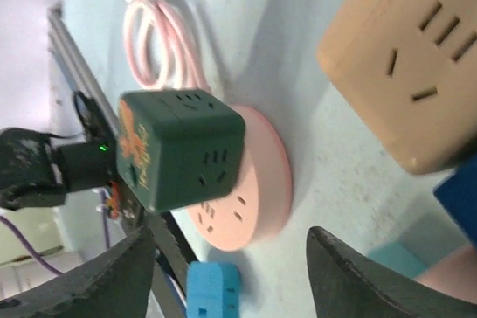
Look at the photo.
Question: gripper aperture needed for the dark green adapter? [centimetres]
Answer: approx. 7.5 centimeters

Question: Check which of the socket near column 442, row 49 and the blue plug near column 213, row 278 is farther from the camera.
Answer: the blue plug

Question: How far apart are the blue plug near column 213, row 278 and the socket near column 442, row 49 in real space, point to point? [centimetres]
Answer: approx. 25.5 centimeters

